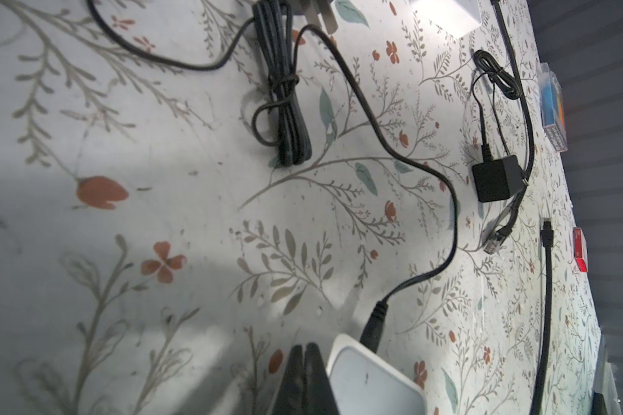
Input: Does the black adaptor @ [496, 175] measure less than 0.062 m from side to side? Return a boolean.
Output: True
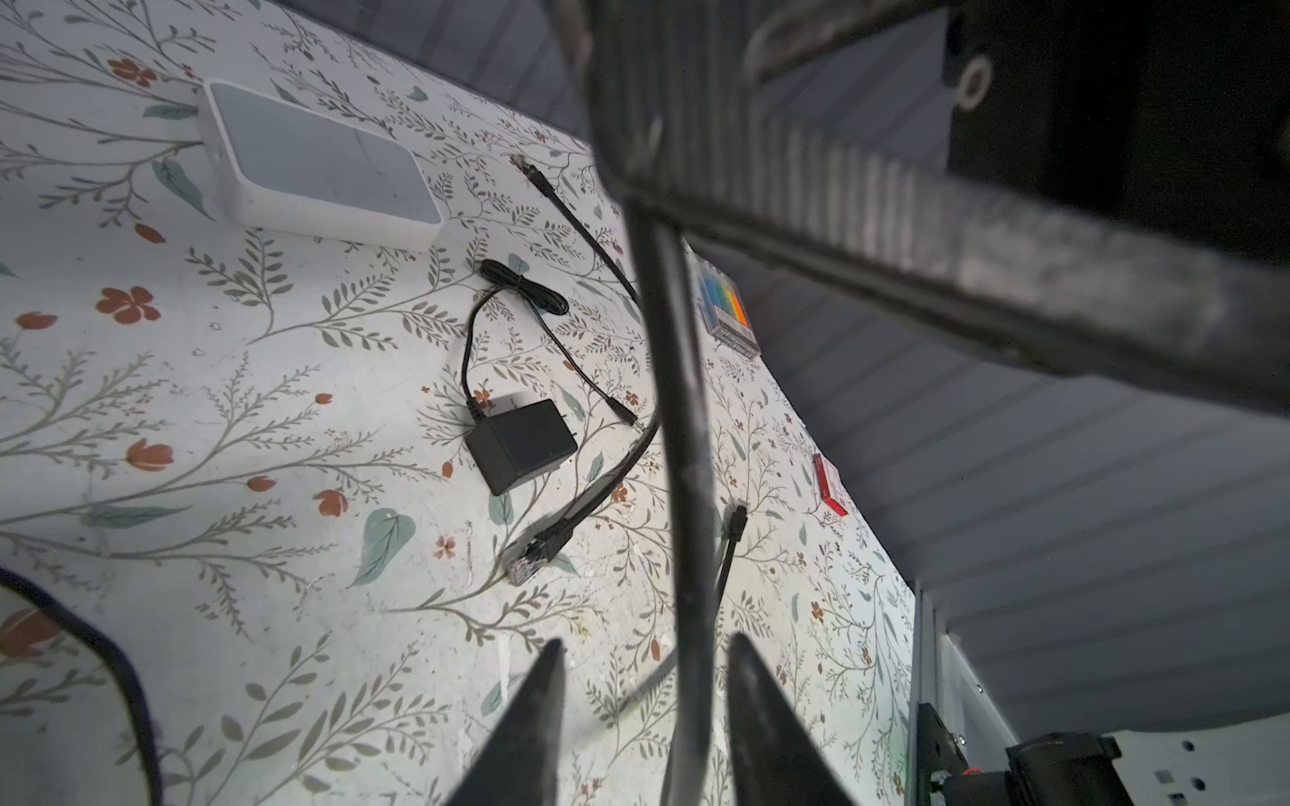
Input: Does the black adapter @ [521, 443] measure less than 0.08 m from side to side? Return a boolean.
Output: True
